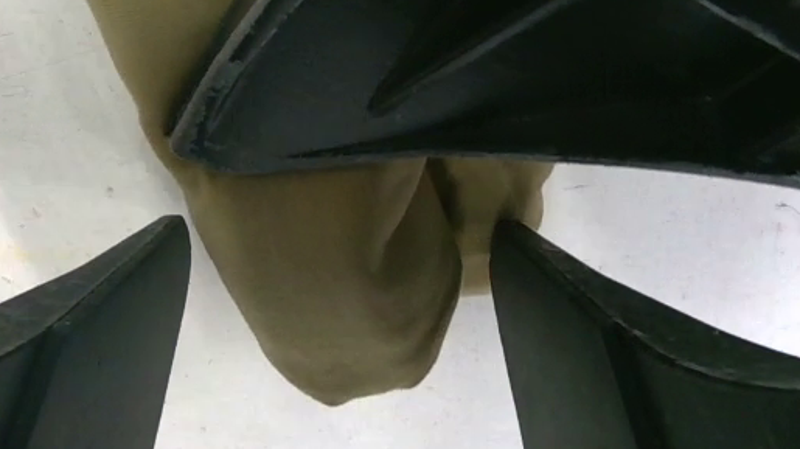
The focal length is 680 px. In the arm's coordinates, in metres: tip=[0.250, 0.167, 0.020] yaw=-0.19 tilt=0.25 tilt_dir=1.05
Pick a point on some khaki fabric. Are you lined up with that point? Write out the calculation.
Khaki fabric: at (344, 247)
Going straight down, the gripper lands at: (337, 229)
Error right in the picture ≈ 0.000 m
Error up in the picture ≈ 0.014 m (measured parallel to the ground, though from here the point appears below the landing spot)
Picture right, in the arm's axes = (cos(yaw), sin(yaw)) = (cos(-0.19), sin(-0.19)) = (0.982, -0.189)
Picture up, in the arm's axes = (-sin(yaw), cos(yaw)) = (0.189, 0.982)
Move = error right × picture right + error up × picture up = 0.000 × (0.982, -0.189) + 0.014 × (0.189, 0.982) = (0.003, 0.014) m
New position = tip + move = (0.250, 0.167) + (0.003, 0.014) = (0.253, 0.181) m
Length of the move = √(0.003² + 0.014²) = 0.014 m
Lined up (within 0.02 m)? 0.014 < 0.02, so yes
